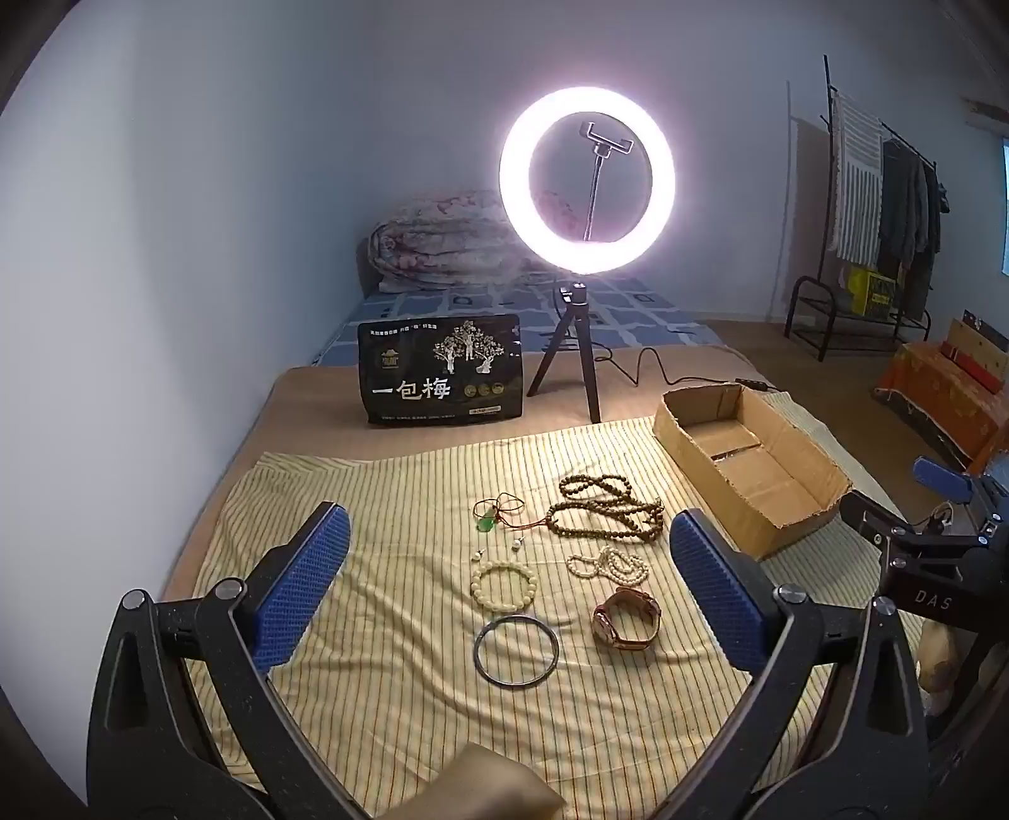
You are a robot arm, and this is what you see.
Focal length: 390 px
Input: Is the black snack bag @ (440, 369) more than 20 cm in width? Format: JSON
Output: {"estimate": false}
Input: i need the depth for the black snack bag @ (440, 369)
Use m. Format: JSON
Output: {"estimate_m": 0.543}
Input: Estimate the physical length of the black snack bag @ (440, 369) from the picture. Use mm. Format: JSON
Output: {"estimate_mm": 237}
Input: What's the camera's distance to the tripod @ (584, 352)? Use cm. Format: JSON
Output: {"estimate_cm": 55.6}
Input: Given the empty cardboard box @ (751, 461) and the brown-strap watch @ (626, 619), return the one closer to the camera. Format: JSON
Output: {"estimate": "brown-strap watch"}
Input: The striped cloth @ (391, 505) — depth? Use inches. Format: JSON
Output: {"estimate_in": 16.5}
